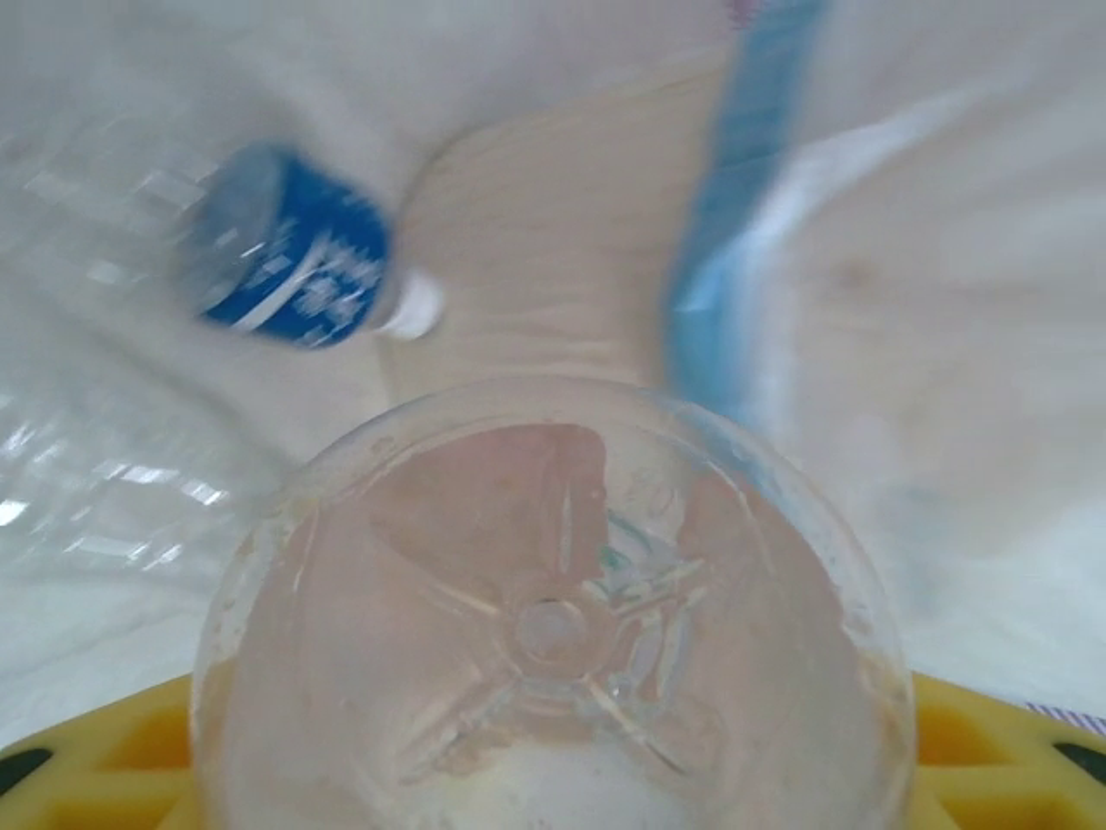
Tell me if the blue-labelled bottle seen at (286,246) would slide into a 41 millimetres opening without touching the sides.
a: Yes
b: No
b

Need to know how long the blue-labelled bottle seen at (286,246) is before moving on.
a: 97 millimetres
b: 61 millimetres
a

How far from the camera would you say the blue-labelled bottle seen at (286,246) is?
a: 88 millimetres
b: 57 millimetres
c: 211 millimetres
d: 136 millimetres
c

